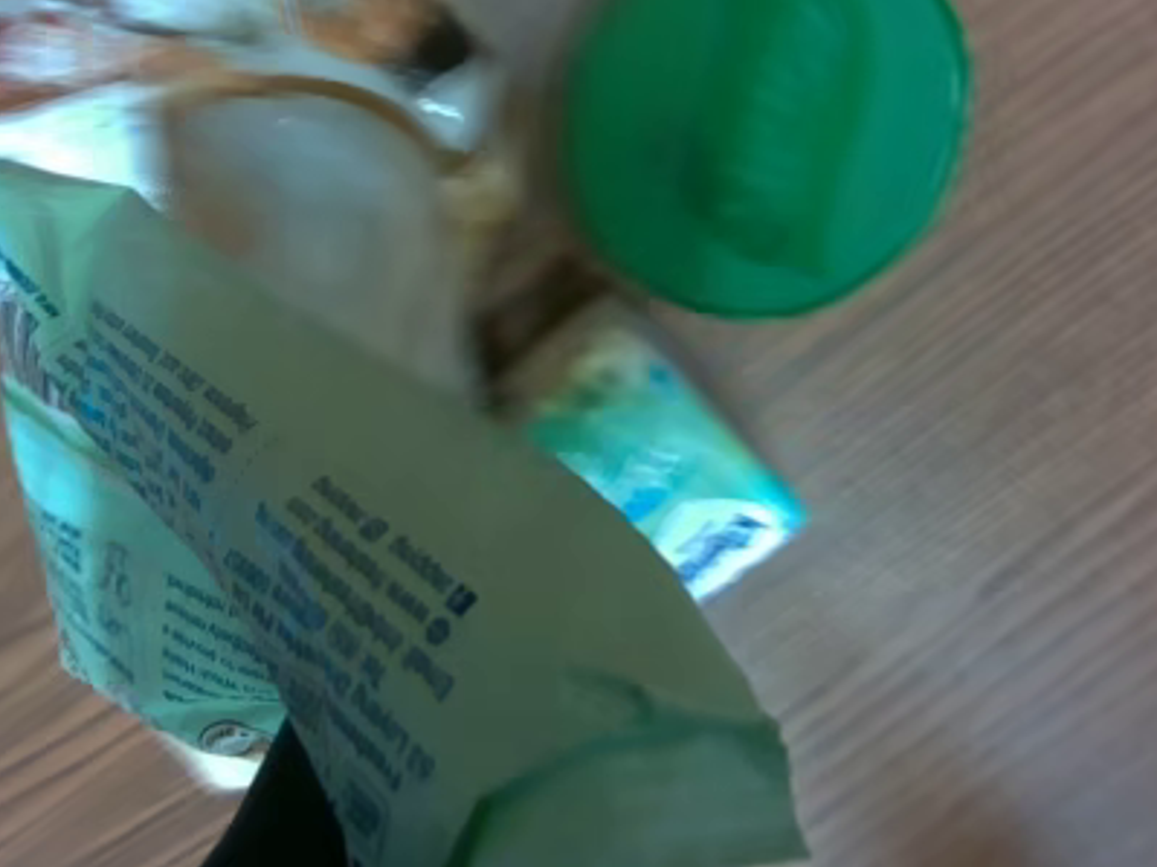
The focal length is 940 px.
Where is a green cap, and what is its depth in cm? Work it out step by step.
Pixel: (769, 62)
Endpoints: (566, 110), (964, 110)
Size in the image = 964 - 566 = 398 px
Physical size: about 6.4 cm
Distance = focal length * physical size / size in the image = 940 * 6.4 / 398 = 15.1 cm
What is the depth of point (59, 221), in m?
0.107
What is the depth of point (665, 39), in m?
0.146
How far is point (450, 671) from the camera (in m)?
0.064
